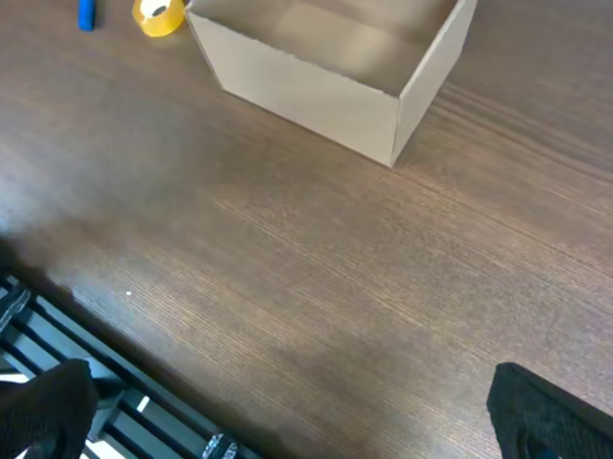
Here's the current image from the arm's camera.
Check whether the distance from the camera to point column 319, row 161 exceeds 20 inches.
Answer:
No
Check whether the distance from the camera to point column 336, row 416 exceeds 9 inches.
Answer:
Yes
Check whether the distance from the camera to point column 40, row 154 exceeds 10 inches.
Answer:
Yes
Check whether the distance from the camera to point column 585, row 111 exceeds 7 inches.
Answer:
Yes
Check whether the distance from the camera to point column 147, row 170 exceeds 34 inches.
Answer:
No
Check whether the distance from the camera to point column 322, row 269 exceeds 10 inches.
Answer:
Yes
